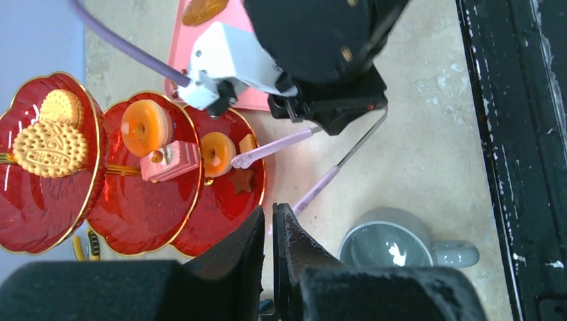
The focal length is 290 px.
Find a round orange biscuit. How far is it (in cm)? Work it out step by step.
Location: (215, 152)
Opposite edges: (216, 132), (222, 174)
Span in the image = sqrt((222 - 216)^2 + (174 - 132)^2) = 42 px
Physical span: about 6.5 cm
Depth = focal length * physical span / span in the image = 290 * 6.5 / 42 = 44.9 cm
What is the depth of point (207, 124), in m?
0.463
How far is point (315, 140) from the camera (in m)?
0.404
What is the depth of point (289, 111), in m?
0.216
